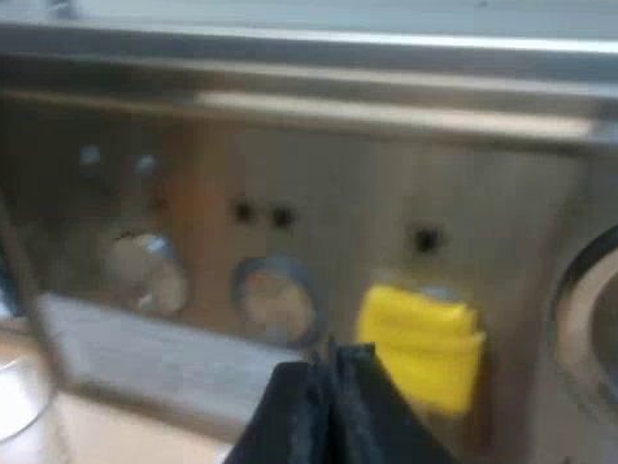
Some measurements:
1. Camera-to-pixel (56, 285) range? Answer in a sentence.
It's 17.1 cm away.
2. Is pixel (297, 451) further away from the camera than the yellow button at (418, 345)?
no
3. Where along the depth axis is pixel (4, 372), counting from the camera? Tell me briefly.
Approximately 39.5 cm.
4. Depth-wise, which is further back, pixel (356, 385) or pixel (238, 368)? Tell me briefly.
Looks like pixel (238, 368).
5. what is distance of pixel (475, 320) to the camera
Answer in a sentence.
The camera is 12.8 cm from pixel (475, 320).
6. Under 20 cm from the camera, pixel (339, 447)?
yes
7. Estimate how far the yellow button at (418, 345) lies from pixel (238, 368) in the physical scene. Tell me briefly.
4.4 cm
